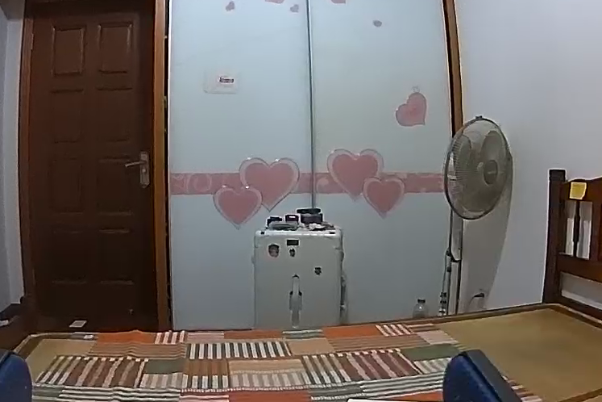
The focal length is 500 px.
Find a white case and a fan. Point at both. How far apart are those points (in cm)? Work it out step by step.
White case: pixel (297, 265), depth ≈ 199.2 cm
Fan: pixel (476, 167), depth ≈ 187.4 cm
Offset across the image ≈ 84.2 cm
Depth offset = 199.2 - 187.4 = 11.8 cm
Total distance = √(offset across the image² + depth offset²) = √(84.2² + 11.8²) = 85.0 cm
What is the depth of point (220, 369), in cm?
122.9
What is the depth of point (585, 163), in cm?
147.2
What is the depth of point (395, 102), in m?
2.374
